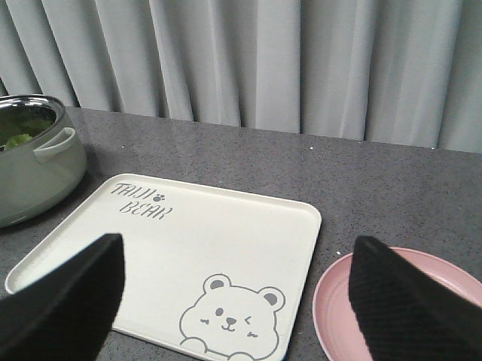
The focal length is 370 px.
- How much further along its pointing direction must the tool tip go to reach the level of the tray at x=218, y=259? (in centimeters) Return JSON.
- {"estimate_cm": 32.7}
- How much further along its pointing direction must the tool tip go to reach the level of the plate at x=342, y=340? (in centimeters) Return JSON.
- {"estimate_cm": 20.3}
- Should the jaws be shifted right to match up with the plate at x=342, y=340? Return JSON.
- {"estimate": true}
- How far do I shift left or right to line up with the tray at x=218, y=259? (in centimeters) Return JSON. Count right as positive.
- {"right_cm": -2.7}
